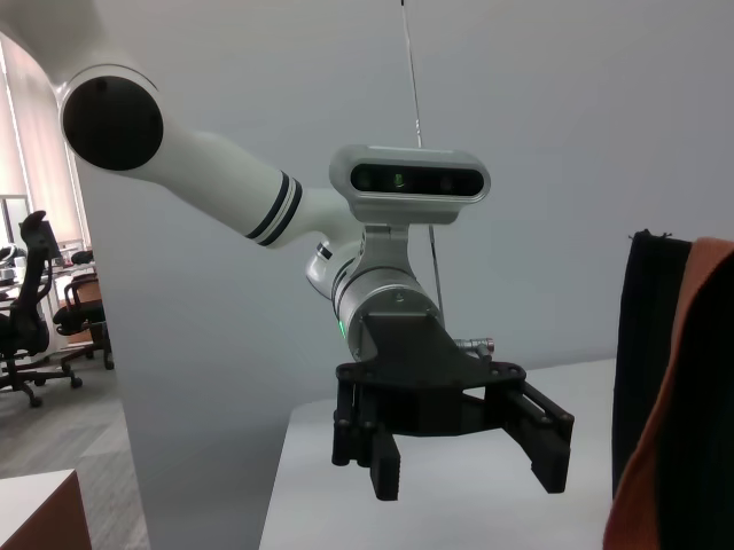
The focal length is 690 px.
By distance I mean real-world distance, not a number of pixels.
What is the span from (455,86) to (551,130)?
0.121 meters

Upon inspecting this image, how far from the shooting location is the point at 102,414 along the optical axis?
3.062 metres

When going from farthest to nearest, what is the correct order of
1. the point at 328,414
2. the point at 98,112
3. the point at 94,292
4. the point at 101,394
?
1. the point at 94,292
2. the point at 101,394
3. the point at 328,414
4. the point at 98,112

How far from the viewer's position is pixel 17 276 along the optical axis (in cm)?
394.6

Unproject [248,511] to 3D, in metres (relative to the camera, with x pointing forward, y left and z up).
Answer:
(0.853, 0.154, -0.287)

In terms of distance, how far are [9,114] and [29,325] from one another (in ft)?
5.816

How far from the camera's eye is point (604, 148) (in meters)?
0.807

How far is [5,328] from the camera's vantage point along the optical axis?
3.524 meters

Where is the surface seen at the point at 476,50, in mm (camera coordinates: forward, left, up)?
(786, -115, 254)

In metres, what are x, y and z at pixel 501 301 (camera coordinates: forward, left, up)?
(0.830, -0.152, -0.030)

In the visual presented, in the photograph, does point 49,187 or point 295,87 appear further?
point 49,187

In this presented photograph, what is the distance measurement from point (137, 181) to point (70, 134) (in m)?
0.424

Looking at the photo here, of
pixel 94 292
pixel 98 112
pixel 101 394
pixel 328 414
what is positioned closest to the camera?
pixel 98 112

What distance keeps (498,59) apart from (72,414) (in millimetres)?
2896

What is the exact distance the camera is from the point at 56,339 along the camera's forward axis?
4.095 metres

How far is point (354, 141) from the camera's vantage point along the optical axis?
2.607 feet

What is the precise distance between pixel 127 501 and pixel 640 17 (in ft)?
6.512

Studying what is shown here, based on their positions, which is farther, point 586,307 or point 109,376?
point 109,376

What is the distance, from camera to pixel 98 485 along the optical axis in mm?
2303

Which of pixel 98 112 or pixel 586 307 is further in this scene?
pixel 586 307

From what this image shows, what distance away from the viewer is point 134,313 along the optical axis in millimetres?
811

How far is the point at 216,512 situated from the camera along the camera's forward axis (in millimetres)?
852

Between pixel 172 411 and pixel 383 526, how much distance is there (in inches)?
16.02
